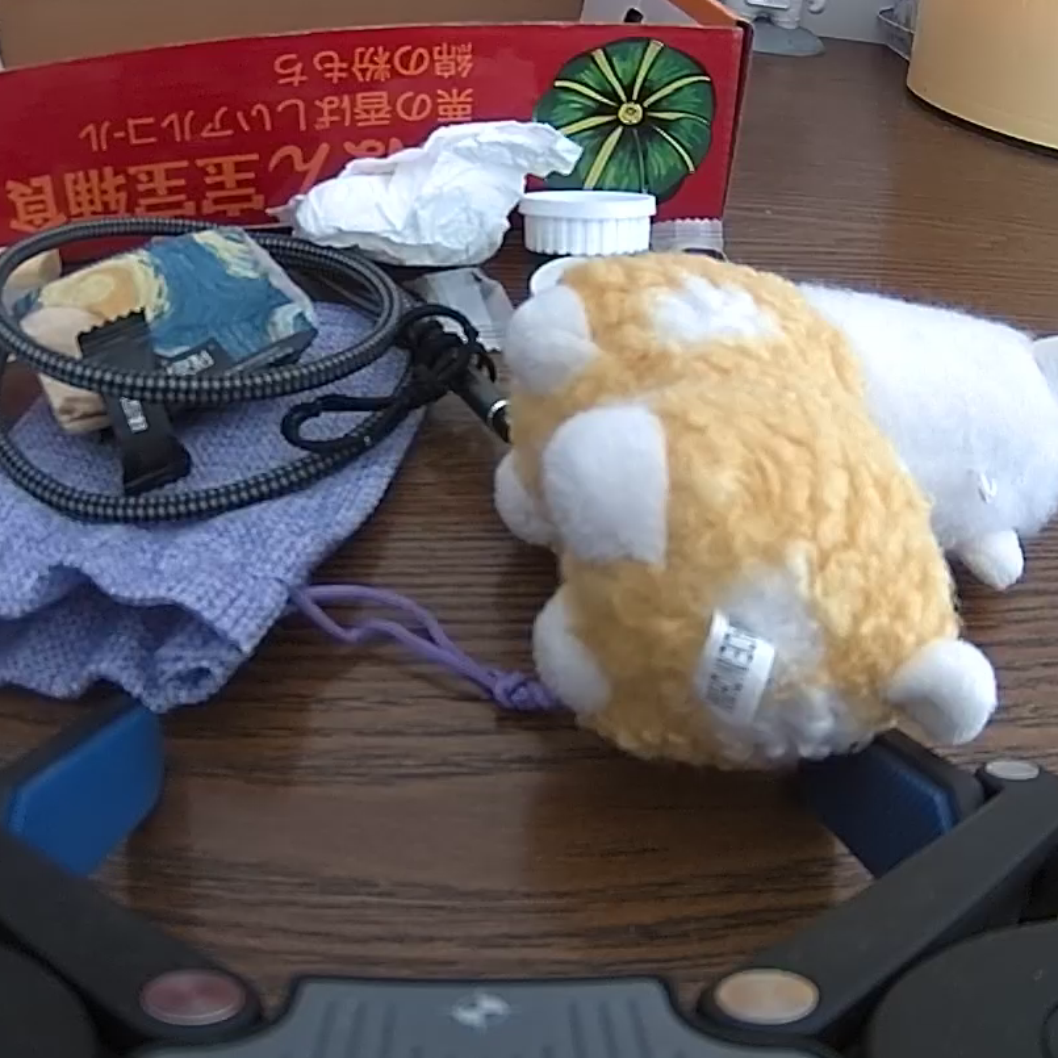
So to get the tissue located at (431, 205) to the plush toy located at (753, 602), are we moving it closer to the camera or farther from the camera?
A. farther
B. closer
B. closer
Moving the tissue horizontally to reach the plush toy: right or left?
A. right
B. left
A. right
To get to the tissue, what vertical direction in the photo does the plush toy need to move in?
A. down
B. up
B. up
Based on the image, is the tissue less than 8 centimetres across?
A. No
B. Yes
B. Yes
